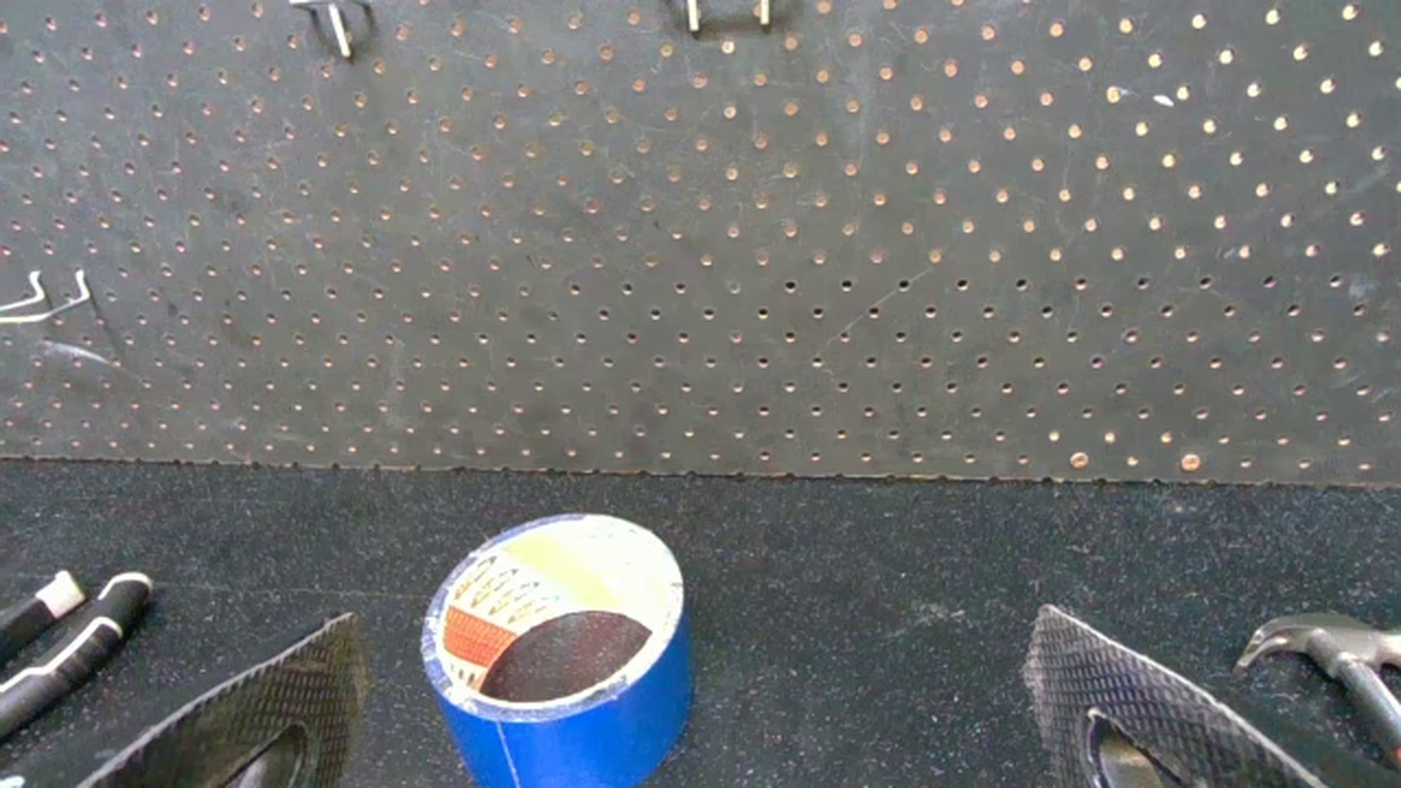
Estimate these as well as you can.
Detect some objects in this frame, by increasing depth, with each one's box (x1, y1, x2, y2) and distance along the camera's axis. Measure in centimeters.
- blue tape roll: [420, 514, 692, 788], 21.0 cm
- metal claw hammer: [1235, 613, 1401, 768], 25.3 cm
- black handled tool: [0, 571, 153, 742], 30.1 cm
- black pegboard: [0, 0, 1401, 484], 30.7 cm

